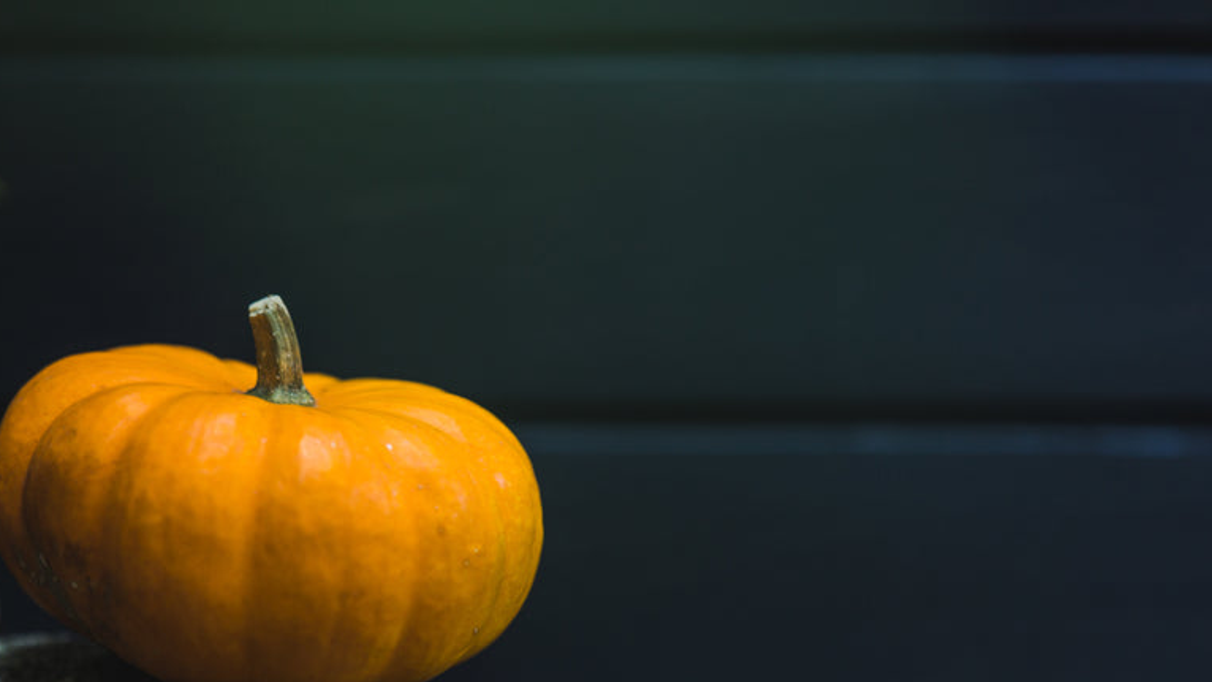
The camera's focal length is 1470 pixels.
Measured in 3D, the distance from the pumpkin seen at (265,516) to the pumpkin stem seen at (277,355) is 3.5cm.
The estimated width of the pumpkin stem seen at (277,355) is 0.7cm.
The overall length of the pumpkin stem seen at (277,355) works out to 1.9cm.
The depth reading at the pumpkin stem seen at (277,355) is 25.7cm.
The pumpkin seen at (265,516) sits 23.6cm from the camera.
